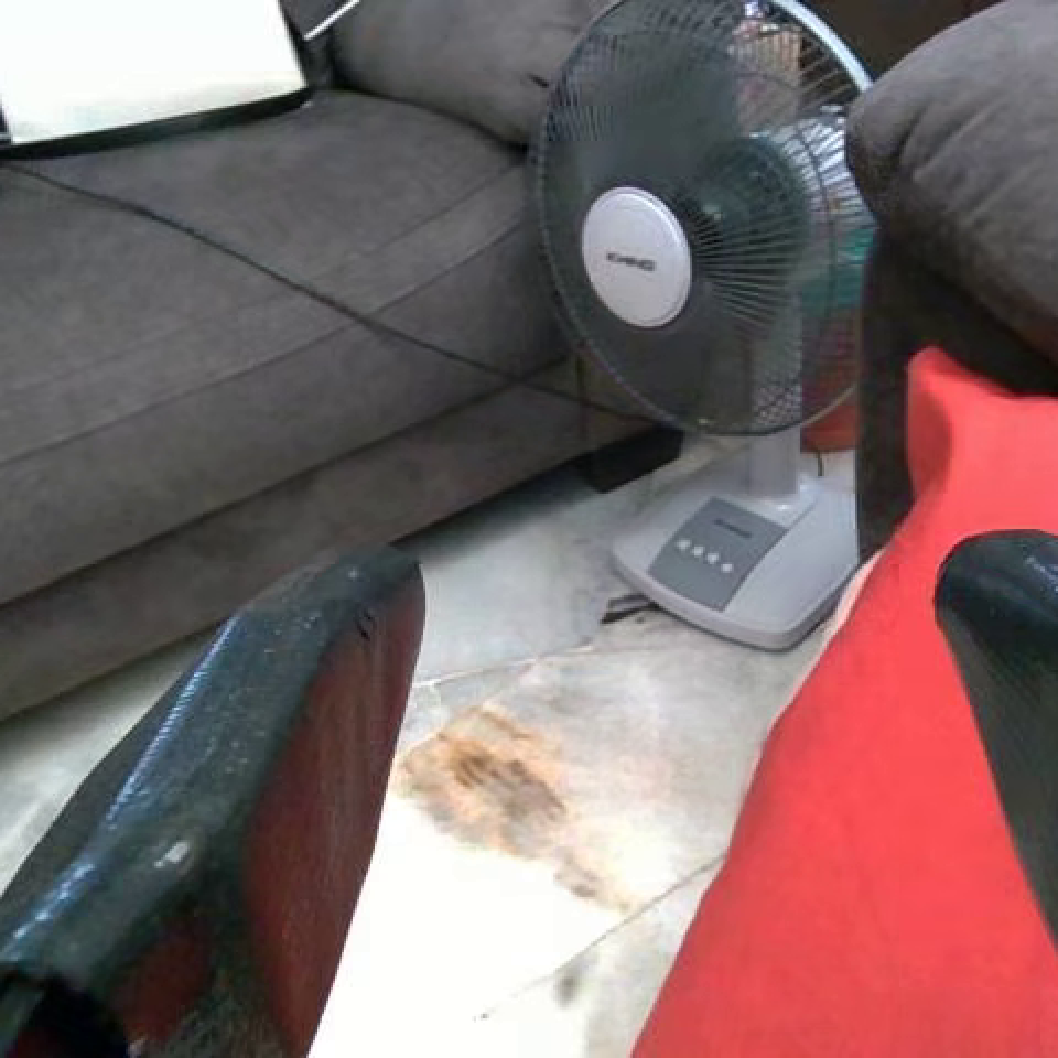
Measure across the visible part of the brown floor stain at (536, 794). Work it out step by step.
True size ≈ 9.3 cm
Edges: (503, 852), (559, 756)
Apparent size = √((559 − 503)² + (852 − 756)²) = 111 px
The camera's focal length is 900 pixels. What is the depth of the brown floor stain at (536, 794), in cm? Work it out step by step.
Depth = focal length × true size ÷ apparent size = 900 × 9.3 ÷ 111 = 75.4 cm
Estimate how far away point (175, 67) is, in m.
0.857
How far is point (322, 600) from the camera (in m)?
0.080
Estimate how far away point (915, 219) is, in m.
0.423
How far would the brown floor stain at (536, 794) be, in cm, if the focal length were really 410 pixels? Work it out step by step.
Depth = focal length × true size ÷ apparent size = 410 × 9.3 ÷ 111 = 34.4 cm
